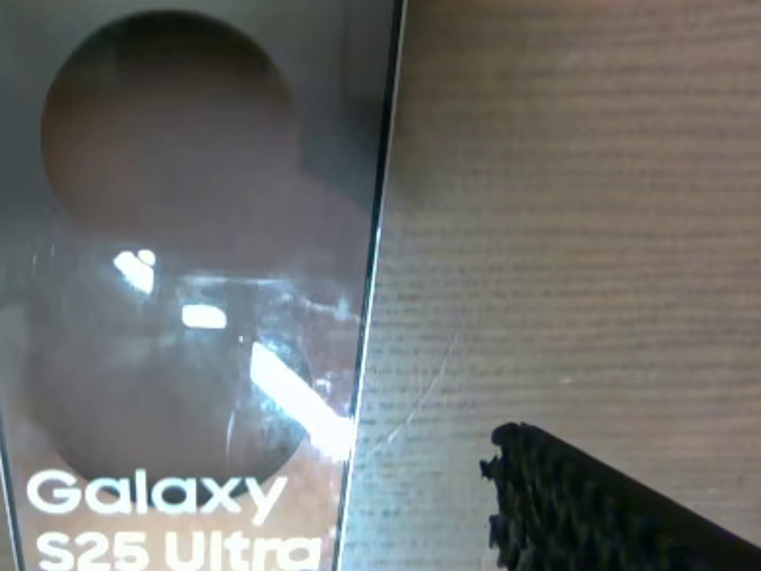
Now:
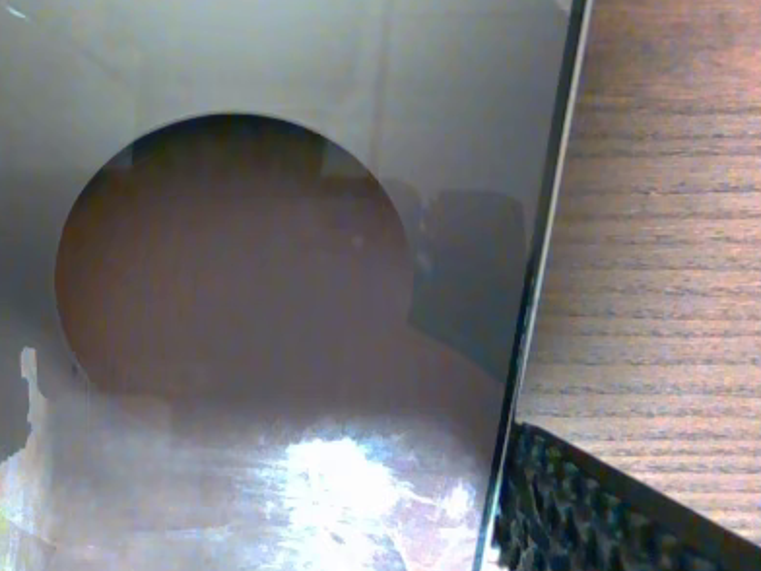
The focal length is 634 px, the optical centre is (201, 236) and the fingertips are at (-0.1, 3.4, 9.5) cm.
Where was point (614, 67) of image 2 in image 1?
out of view
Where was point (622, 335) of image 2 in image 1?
[468, 187]
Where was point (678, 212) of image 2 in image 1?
[501, 93]
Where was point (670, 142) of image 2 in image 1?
[491, 40]
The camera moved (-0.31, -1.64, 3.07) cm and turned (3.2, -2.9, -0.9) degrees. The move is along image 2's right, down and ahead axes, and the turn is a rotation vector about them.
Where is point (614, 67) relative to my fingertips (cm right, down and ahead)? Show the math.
In image 1: out of view, so can't triangulate
Depth by eye ≈ 8.1 cm
Right of the camera = (x - centre x) × depth / focal length = (614 - 201) × 8.1 / 634 = 5.3 cm
Down from the camera = (y - centre y) × depth / focal length = (67 - 236) × 8.1 / 634 = -2.2 cm
From the fingertips = (right, down, depth) - fingertips = (5.3, -2.2, 8.1) - (-0.1, 3.4, 9.5) = (5.4, -5.6, -1.4) cm
Between the fingers? no
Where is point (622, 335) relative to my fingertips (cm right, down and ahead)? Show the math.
In image 1: (468, 187)
Lens distortion: small
Corrected for the turn = (468, 187) rotated by (-3.2, 2.9, 0.9) degrees = (506, 226)
Shift in x = 506 - 622 = -116 px
Pixels from centre = 506 - 201 = 305 px
Depth = (focal length × move right - pixels from centre × move ahead) / shift = (634 × (-0.31) - 305 × 3.07) / (-116) = (-196.54 - 936.35) / (-116) = -1132.89 / (-116) = 9.8 cm
Right of the camera = (x - centre x) × depth / focal length = (622 - 201) × 9.8 / 634 = 6.5 cm
Down from the camera = (y - centre y) × depth / focal length = (335 - 236) × 9.8 / 634 = 1.5 cm
From the fingertips = (right, down, depth) - fingertips = (6.5, 1.5, 9.8) - (-0.1, 3.4, 9.5) = (6.6, -1.9, 0.3) cm
Between the fingers? no
